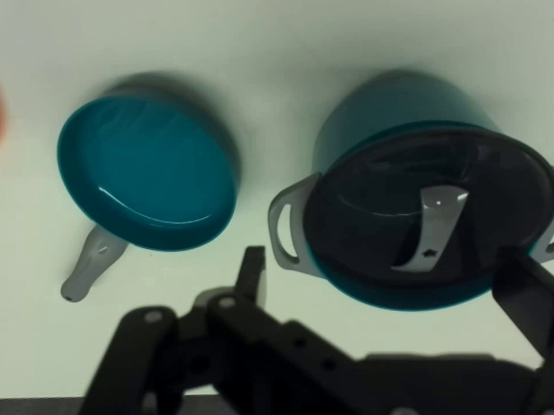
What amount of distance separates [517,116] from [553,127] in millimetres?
24

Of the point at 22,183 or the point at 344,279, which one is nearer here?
the point at 344,279

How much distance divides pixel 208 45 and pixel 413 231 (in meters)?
0.156

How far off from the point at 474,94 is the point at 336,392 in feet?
0.731

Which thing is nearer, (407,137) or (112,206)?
(407,137)

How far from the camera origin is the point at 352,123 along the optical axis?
0.206m

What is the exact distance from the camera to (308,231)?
0.686ft

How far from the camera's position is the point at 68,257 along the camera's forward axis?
356 mm

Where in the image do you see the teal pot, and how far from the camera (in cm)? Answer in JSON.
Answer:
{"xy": [402, 104], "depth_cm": 19.6}

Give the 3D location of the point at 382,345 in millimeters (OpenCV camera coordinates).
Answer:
(95, 124, 377)

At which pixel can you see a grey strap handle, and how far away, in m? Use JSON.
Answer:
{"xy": [438, 224], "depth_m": 0.173}

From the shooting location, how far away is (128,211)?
1.032 ft

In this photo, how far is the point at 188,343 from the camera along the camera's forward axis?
0.112m

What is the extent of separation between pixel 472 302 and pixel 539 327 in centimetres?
22.7

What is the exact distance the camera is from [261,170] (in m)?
0.289

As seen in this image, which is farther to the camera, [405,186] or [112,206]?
[112,206]

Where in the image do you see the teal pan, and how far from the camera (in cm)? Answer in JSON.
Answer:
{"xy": [155, 162], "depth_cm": 29.4}

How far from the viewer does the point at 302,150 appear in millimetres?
278

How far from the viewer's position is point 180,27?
24.3 centimetres

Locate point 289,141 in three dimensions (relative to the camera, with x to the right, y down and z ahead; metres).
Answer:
(0.008, -0.043, 0.275)

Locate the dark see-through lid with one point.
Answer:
(363, 236)
